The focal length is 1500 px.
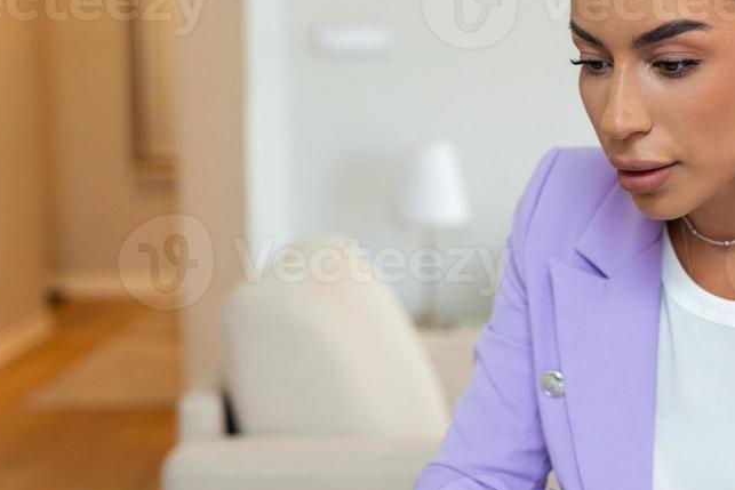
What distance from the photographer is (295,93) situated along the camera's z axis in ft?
15.2

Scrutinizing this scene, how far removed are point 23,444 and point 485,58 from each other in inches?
77.9

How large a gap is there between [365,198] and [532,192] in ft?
10.2

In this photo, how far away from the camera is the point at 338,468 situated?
93.5 inches

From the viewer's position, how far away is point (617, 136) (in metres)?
1.25

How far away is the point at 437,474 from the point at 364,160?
127 inches

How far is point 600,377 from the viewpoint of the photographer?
4.57ft

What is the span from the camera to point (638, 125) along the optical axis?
124cm

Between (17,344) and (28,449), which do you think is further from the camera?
(17,344)

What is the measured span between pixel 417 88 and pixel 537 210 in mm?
3107

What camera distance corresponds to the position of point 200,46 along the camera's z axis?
5202 mm

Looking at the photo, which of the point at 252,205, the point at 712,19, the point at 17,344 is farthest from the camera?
the point at 17,344

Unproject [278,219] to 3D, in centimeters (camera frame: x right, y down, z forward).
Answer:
(-27, -8, 462)

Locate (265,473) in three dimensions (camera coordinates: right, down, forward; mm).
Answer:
(-157, 357, 2367)

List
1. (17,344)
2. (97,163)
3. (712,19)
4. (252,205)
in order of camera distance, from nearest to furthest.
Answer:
(712,19) → (252,205) → (17,344) → (97,163)

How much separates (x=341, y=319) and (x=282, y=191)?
6.81 ft

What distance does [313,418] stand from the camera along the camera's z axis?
251 centimetres

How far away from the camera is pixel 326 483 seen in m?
2.37

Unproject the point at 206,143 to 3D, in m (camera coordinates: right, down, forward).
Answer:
(-0.54, -0.34, 5.22)

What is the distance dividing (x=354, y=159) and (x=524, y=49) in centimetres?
61

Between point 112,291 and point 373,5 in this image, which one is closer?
point 373,5

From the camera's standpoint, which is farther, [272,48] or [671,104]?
[272,48]

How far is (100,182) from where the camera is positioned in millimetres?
8568
